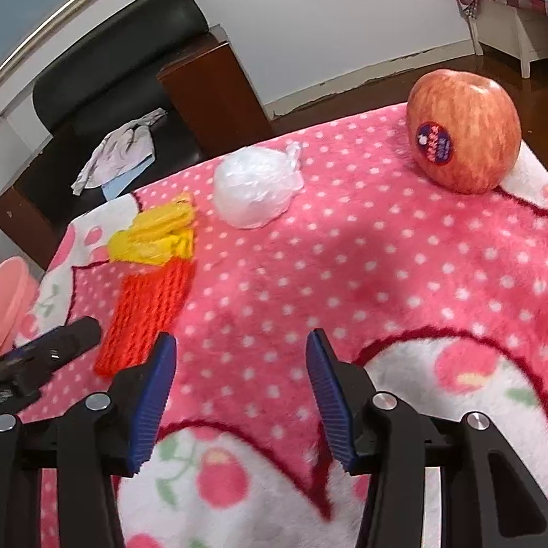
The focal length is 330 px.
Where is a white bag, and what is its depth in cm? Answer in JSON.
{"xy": [254, 189], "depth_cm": 21.8}
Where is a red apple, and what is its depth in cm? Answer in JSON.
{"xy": [462, 135], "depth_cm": 14.6}
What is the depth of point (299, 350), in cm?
17.3
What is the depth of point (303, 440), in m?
0.138
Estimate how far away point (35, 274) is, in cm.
136.9
